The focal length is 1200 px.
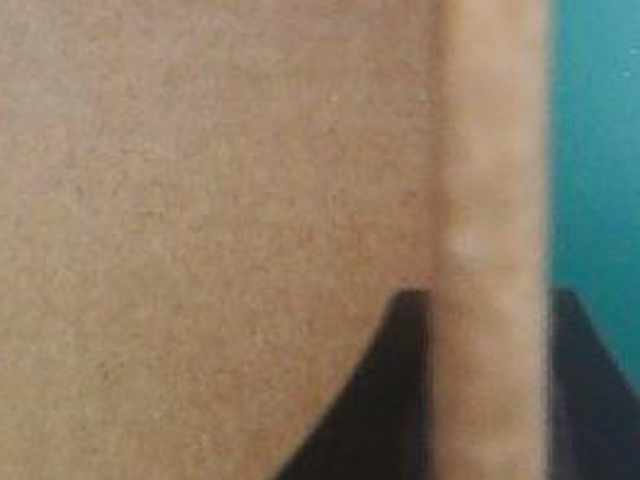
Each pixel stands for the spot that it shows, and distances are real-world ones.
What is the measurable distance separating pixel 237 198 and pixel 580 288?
0.679ft

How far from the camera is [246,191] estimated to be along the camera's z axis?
0.16m

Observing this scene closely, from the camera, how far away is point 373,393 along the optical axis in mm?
99

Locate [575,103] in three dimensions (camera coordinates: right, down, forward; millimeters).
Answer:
(77, -40, 357)

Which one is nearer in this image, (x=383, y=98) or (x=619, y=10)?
(x=383, y=98)

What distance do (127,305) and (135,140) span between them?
2.3 centimetres

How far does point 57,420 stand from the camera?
17.5 centimetres

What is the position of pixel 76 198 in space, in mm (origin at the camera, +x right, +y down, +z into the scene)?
(-32, -6, 167)

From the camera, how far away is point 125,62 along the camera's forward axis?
0.529 ft

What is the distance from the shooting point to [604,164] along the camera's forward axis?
35.1 centimetres

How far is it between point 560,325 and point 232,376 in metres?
0.07

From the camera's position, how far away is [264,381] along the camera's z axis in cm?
17.0

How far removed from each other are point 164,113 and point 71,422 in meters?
0.04

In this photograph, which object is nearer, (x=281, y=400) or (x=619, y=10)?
(x=281, y=400)

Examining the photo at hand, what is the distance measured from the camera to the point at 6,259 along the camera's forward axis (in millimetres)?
171

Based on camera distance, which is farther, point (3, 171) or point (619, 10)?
point (619, 10)

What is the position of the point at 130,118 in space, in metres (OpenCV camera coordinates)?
(-0.025, -0.016, 0.163)

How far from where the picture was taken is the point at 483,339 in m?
0.07

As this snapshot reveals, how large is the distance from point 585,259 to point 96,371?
0.21 metres

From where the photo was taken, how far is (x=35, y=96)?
165 millimetres
